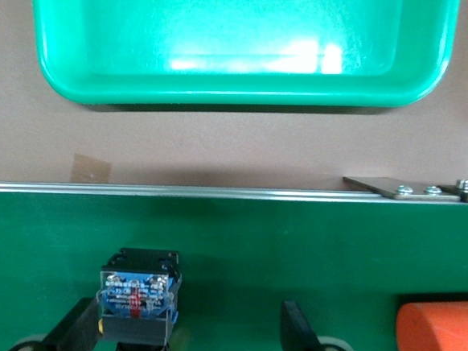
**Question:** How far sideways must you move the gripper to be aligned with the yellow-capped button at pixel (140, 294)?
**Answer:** Left 2.3 centimetres.

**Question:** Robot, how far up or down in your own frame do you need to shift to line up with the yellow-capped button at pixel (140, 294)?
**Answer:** Up 1.6 centimetres.

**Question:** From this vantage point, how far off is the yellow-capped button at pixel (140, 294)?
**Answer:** 14.3 centimetres.

